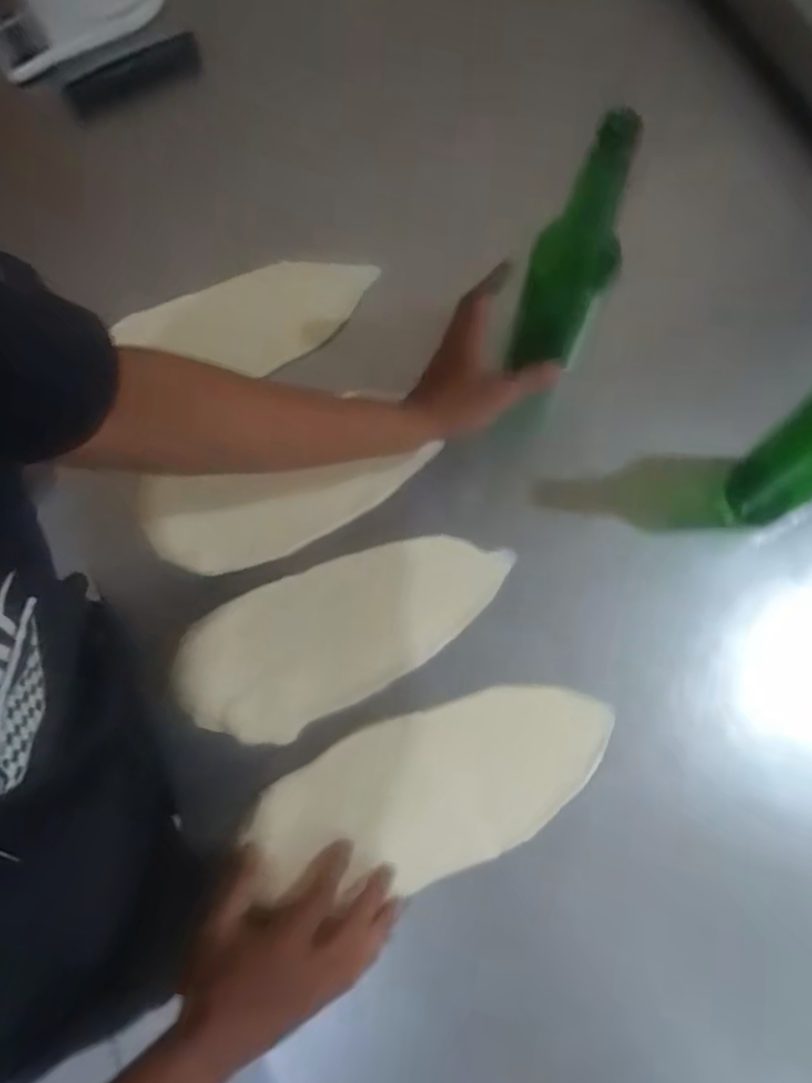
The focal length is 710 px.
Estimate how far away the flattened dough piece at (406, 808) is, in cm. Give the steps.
Opposite edges: (258, 867), (613, 714)
Physical span ≈ 32.5 cm
Apparent span = √((613 − 258)² + (867 − 714)²) = 387 px
Depth = focal length × physical span / apparent span = 710 × 32.5 / 387 = 59.6 cm
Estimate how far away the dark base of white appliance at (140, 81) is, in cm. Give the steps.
Opposite edges: (67, 102), (199, 48)
Physical span ≈ 16.4 cm
Apparent span = √((199 − 67)² + (102 − 48)²) = 143 px
Depth = focal length × physical span / apparent span = 710 × 16.4 / 143 = 81.4 cm
